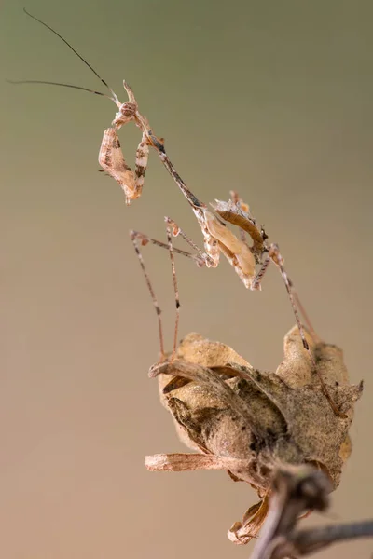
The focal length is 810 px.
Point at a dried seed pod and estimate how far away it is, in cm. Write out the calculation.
Location: (255, 415)
Edge pixels: (162, 402), (351, 421)
Apparent size = √((351 - 162)² + (421 - 402)²) = 190 px
Actual size ≈ 2.6 cm
Distance = focal length · actual size / apparent size = 810 · 2.6 / 190 = 11.1 cm
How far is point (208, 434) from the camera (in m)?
0.11
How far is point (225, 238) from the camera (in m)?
0.16
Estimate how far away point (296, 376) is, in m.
0.12
